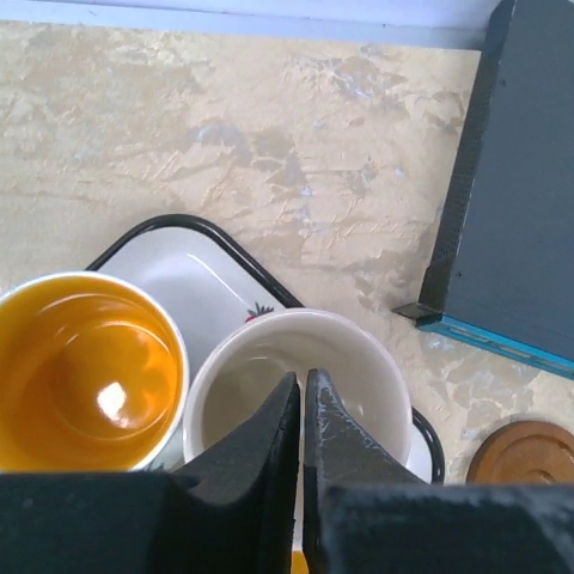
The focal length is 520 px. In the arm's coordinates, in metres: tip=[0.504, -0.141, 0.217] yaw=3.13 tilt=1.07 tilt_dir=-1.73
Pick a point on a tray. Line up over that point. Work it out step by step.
Tray: at (176, 251)
Spot straight below the gripper: (239, 393)
Offset right in the image ≈ -0.045 m
Offset up in the image ≈ 0.089 m
Image right, in the arm's axes = (cos(yaw), sin(yaw)) = (cos(3.13), sin(3.13)) = (-1.000, 0.012)
Image up, in the arm's axes = (-sin(yaw), cos(yaw)) = (-0.012, -1.000)
Move = offset right × image right + offset up × image up = -0.045 × (-1.000, 0.012) + 0.089 × (-0.012, -1.000) = (0.044, -0.090) m
Target = tip + move = (0.504, -0.141) + (0.044, -0.090) = (0.548, -0.231) m
Distance to move = √(0.044² + (-0.090)²) = 0.100 m
Lined up before the move (within 0.02 m)? 0.100 ≥ 0.02, so no
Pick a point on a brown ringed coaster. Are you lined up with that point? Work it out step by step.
Brown ringed coaster: at (532, 453)
Spot straight below the gripper: (239, 393)
Offset right in the image ≈ 0.213 m
Offset up in the image ≈ -0.042 m
Image right, in the arm's axes = (cos(yaw), sin(yaw)) = (cos(3.13), sin(3.13)) = (-1.000, 0.012)
Image up, in the arm's axes = (-sin(yaw), cos(yaw)) = (-0.012, -1.000)
Move = offset right × image right + offset up × image up = 0.213 × (-1.000, 0.012) + (-0.042) × (-0.012, -1.000) = (-0.212, 0.045) m
Target = tip + move = (0.504, -0.141) + (-0.212, 0.045) = (0.292, -0.096) m
Distance to move = √((-0.212)² + 0.045²) = 0.217 m
Lined up (within 0.02 m)? 0.217 ≥ 0.02, so no
